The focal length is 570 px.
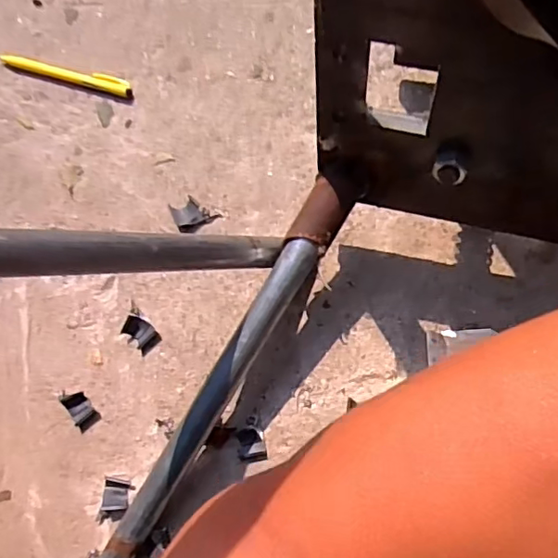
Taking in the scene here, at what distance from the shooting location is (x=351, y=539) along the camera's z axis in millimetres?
162

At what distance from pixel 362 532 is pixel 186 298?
35.1 cm

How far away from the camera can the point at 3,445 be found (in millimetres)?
492

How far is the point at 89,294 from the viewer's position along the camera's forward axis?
507 millimetres

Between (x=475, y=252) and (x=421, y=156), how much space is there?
123 millimetres

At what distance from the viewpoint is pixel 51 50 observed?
55.1cm

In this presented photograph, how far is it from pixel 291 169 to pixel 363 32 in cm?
19.4

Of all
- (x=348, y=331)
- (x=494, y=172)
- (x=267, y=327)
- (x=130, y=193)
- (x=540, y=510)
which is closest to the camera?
(x=540, y=510)

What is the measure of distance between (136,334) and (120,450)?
0.324ft

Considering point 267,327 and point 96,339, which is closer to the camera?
point 267,327

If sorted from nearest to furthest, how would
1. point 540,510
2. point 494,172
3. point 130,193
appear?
point 540,510 → point 494,172 → point 130,193

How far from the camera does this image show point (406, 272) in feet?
1.527

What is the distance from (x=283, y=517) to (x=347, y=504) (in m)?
0.020

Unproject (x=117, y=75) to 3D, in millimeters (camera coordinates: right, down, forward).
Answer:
(-145, -183, 537)

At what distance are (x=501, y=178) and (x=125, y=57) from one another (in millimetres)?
359

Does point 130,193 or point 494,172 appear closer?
point 494,172

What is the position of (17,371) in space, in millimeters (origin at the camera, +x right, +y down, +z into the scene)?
(-225, 80, 499)

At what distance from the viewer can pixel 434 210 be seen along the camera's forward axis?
417mm

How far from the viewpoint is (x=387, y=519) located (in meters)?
0.163

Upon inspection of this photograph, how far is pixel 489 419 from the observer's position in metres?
0.166

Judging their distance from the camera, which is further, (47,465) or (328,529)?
(47,465)

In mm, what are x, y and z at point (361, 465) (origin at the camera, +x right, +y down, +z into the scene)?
(26, 58, 172)

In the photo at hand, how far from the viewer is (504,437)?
16.3 cm
